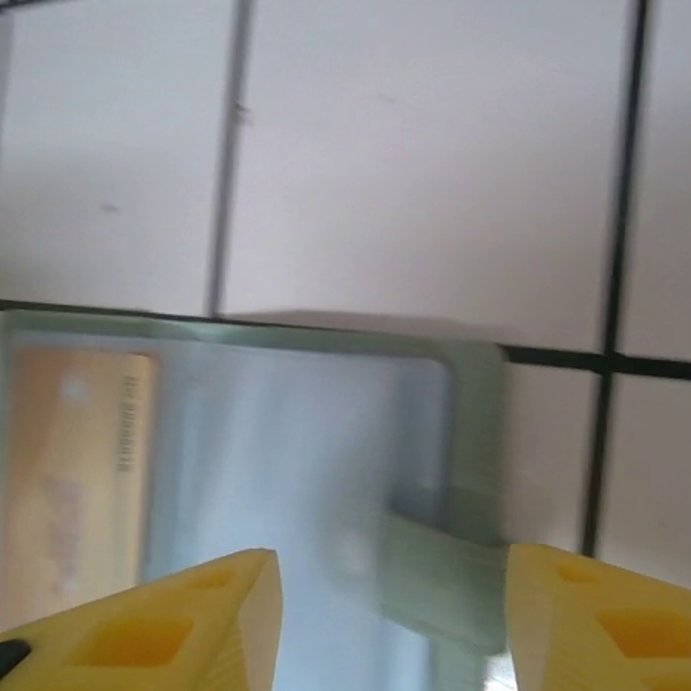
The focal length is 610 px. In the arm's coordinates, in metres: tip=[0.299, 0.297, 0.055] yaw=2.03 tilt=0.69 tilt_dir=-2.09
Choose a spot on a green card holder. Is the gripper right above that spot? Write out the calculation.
Green card holder: at (472, 440)
Spot straight below the gripper: (473, 527)
Gap right in the image ≈ 0.000 m
Gap up in the image ≈ 0.019 m
Image right, in the arm's axes = (cos(yaw), sin(yaw)) = (cos(2.03), sin(2.03)) = (-0.443, 0.896)
Image up, in the arm's axes = (-sin(yaw), cos(yaw)) = (-0.896, -0.443)
Move = gap right × image right + gap up × image up = 0.000 × (-0.443, 0.896) + 0.019 × (-0.896, -0.443) = (-0.017, -0.008) m
Goal = tip + move = (0.299, 0.297) + (-0.017, -0.008) = (0.282, 0.289) m
Distance to move = √((-0.017)² + (-0.008)²) = 0.019 m
Lined up (within 0.02 m)? 0.019 < 0.02, so yes
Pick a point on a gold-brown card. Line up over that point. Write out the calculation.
Gold-brown card: at (68, 486)
Spot straight below the gripper: (473, 527)
Gap right in the image ≈ -0.119 m
Gap up in the image ≈ 0.006 m
Image right, in the arm's axes = (cos(yaw), sin(yaw)) = (cos(2.03), sin(2.03)) = (-0.443, 0.896)
Image up, in the arm's axes = (-sin(yaw), cos(yaw)) = (-0.896, -0.443)
Move = gap right × image right + gap up × image up = -0.119 × (-0.443, 0.896) + 0.006 × (-0.896, -0.443) = (0.047, -0.109) m
Goal = tip + move = (0.299, 0.297) + (0.047, -0.109) = (0.346, 0.188) m
Distance to move = √(0.047² + (-0.109)²) = 0.119 m
Lined up to begin with (within 0.02 m)? 0.119 ≥ 0.02, so no
